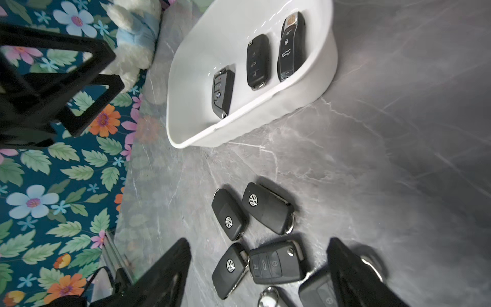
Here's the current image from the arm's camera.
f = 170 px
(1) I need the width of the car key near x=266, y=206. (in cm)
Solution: About 3.5 centimeters.
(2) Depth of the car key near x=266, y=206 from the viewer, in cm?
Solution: About 18.7 centimeters.
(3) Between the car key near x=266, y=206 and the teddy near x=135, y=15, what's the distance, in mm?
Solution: About 632 millimeters.
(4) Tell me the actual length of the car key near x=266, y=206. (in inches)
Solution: About 2.6 inches.
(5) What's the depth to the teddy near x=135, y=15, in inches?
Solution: About 19.6 inches.
